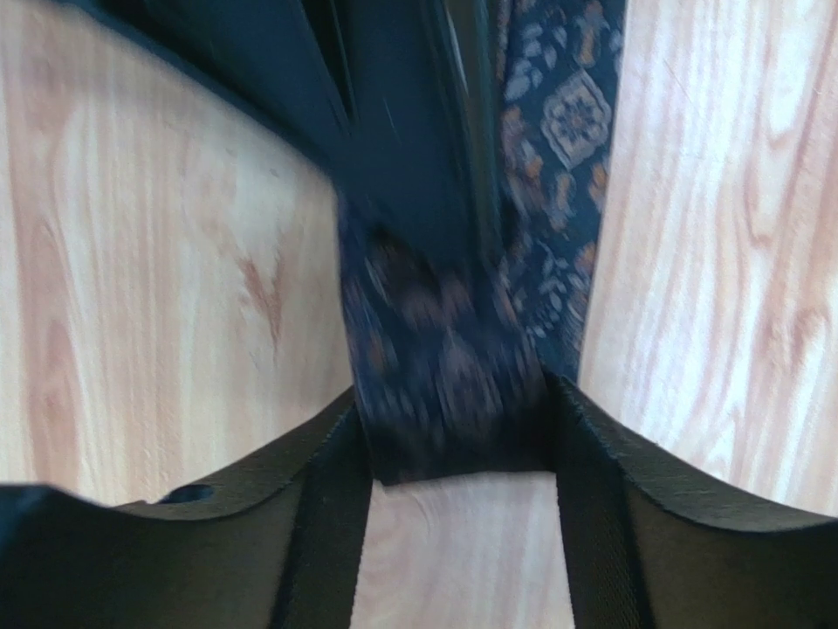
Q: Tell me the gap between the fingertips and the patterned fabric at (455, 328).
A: 2.8 centimeters
